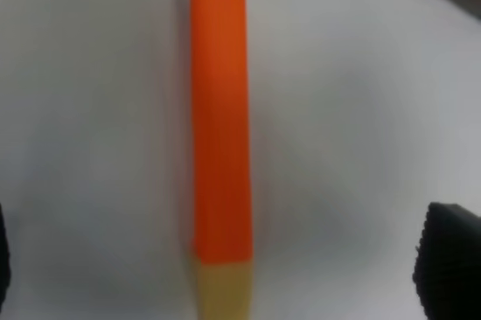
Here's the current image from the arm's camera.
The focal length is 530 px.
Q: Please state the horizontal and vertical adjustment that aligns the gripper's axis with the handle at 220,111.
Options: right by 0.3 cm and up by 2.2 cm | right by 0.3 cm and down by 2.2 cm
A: right by 0.3 cm and up by 2.2 cm
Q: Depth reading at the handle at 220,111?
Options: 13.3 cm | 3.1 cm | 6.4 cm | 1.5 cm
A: 13.3 cm
